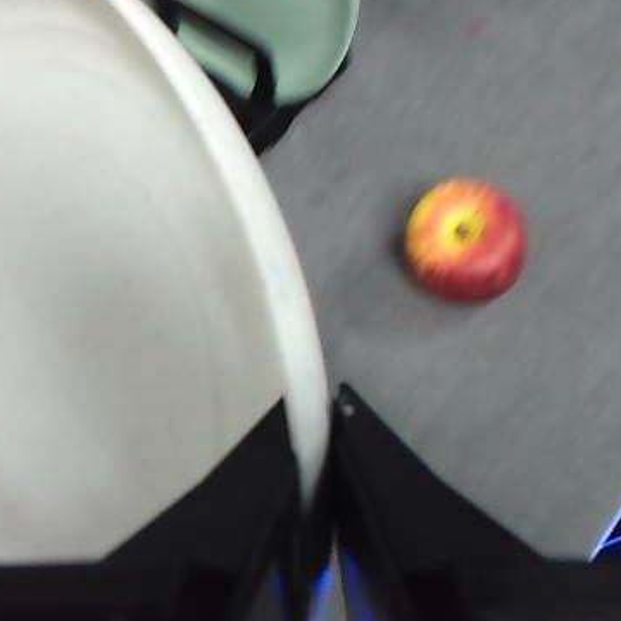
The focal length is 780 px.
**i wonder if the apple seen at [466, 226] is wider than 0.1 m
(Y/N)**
N

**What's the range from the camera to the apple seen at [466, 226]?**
48.2 cm

